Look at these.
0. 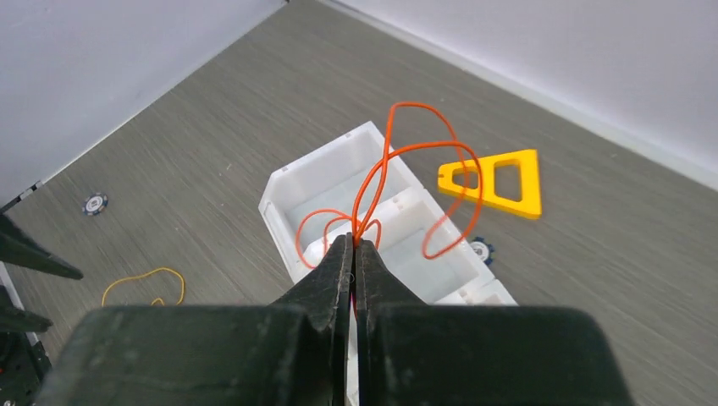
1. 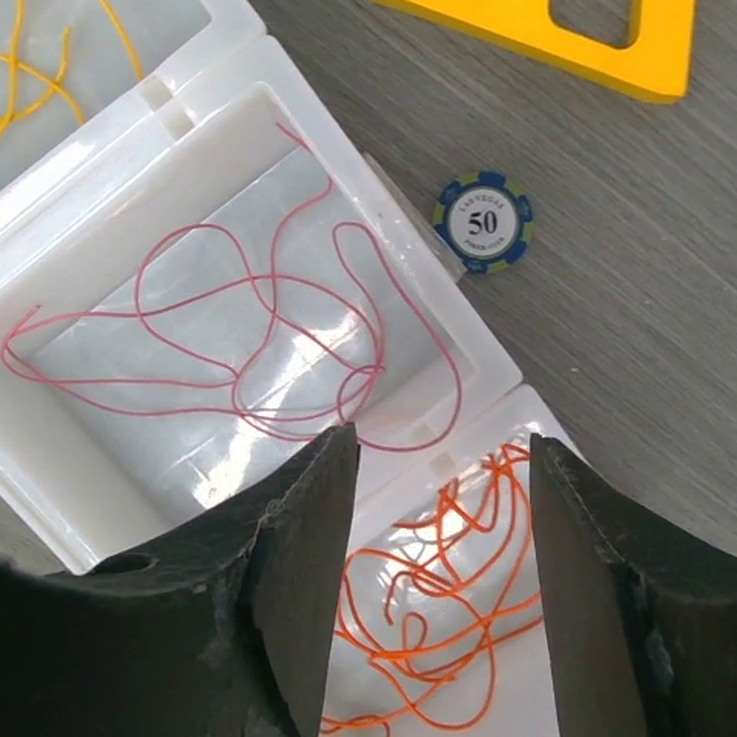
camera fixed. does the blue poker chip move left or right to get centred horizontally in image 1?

Left.

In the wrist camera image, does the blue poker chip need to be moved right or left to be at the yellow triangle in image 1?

Right.

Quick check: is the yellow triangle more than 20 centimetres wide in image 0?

No.

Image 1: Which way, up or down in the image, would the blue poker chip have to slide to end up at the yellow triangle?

Up.

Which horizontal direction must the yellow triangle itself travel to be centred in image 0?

Left.

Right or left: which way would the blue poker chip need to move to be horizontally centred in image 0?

Left.

